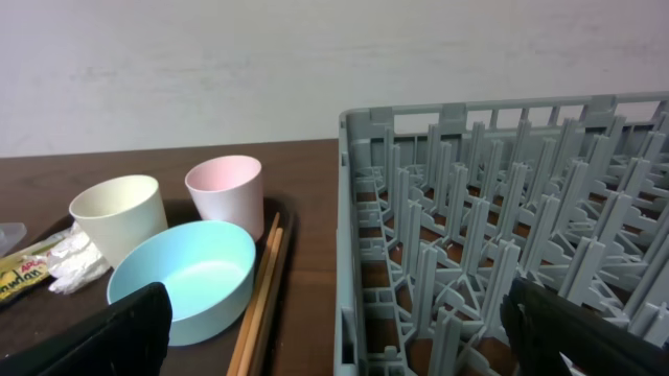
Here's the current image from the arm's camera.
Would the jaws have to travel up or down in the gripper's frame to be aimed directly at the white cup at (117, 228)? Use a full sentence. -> In the gripper frame, the vertical direction toward the white cup at (117, 228) is down.
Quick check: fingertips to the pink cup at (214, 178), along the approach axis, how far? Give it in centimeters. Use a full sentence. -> The approach-axis offset between the TCP and the pink cup at (214, 178) is 26.7 centimeters.
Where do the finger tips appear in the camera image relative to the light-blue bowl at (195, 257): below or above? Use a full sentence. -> In the camera image, the finger tips are below the light-blue bowl at (195, 257).
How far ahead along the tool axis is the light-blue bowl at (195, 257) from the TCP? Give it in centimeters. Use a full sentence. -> In the gripper's forward direction, the gap from the tips to the light-blue bowl at (195, 257) measures 20.3 centimeters.
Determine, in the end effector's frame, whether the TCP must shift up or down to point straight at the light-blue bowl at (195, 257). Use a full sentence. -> In the gripper frame, pointing straight at the light-blue bowl at (195, 257) requires the gripper to move down.
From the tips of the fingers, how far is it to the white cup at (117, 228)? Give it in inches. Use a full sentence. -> From the end effector fingertips to the white cup at (117, 228) it is 11.0 inches.
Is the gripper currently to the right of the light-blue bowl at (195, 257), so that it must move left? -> Yes.
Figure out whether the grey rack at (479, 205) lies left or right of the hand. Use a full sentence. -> The grey rack at (479, 205) is positioned to the gripper's right.
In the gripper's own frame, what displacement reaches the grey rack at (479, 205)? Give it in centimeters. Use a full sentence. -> In the tool frame, the offset from the fingertips to the grey rack at (479, 205) is 11.6 centimeters to the right, 5.4 centimeters down and 16.8 centimeters forward.
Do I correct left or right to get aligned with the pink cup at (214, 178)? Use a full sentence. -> For alignment with the pink cup at (214, 178), the direction of travel is left.
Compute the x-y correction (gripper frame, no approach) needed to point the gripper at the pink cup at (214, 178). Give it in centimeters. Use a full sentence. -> Aligning the claw with the pink cup at (214, 178) in the tool frame takes 12.9 centimeters to the left and 7.4 centimeters down.
